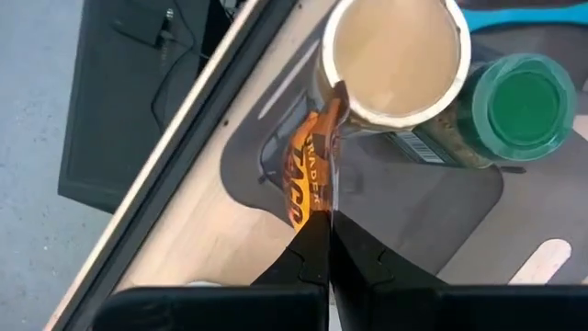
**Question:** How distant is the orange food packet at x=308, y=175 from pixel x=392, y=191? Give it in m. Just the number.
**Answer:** 0.127

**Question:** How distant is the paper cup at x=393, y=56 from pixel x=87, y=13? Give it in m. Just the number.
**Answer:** 0.655

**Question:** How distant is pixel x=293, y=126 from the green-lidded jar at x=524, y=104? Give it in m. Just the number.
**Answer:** 0.141

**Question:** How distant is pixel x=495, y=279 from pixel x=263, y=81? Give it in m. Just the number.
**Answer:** 0.244

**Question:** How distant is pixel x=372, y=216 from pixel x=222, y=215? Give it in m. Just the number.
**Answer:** 0.117

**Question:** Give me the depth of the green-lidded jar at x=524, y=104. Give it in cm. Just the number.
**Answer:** 11.8

